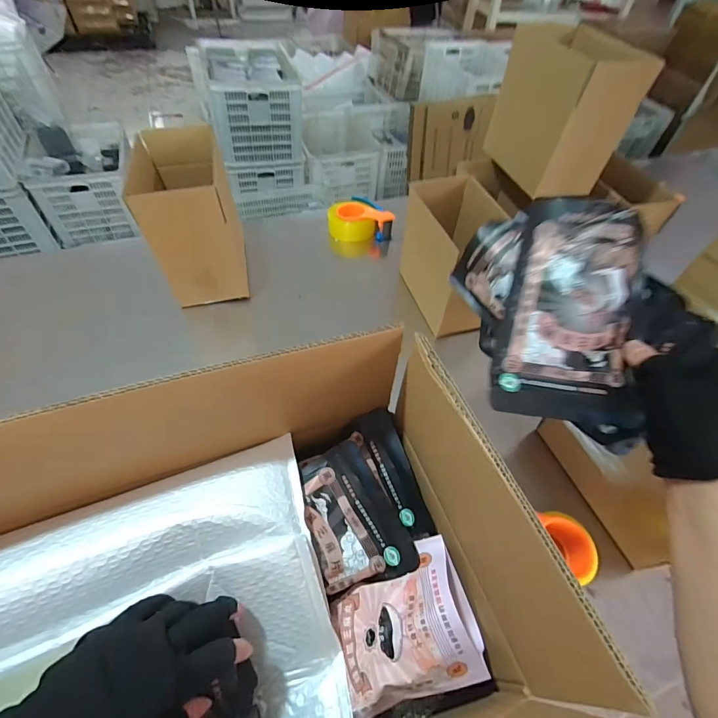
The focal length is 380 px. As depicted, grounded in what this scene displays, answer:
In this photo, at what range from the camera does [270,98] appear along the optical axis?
5.187 ft

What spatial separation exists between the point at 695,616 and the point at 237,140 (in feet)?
6.453

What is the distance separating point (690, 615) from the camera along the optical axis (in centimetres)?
29.8

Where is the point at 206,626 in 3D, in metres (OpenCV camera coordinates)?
(-0.117, 0.205, 0.293)

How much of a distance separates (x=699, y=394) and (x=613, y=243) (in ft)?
0.465

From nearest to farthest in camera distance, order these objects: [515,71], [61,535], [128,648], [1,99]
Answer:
[128,648]
[61,535]
[515,71]
[1,99]

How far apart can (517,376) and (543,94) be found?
23.87 inches

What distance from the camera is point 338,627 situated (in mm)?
373

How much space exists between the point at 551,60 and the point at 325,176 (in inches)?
64.20

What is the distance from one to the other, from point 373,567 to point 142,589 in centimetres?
20.5

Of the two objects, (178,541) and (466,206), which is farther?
(466,206)

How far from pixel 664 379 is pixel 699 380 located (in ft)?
0.077

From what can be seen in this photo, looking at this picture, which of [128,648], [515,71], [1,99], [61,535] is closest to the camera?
[128,648]

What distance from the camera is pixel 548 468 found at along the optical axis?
2.187 feet

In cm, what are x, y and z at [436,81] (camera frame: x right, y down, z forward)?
(41.6, -148.5, 204.8)

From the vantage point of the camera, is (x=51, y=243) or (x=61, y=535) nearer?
(x=61, y=535)

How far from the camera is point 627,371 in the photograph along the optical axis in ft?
1.151

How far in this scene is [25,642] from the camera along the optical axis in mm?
298

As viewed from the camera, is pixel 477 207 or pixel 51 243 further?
pixel 51 243

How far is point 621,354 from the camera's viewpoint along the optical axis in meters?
0.354

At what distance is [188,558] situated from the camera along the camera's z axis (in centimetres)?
33.9

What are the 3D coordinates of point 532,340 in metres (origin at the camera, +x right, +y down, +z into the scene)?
(0.153, -0.016, 0.338)

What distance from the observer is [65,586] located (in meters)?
0.306
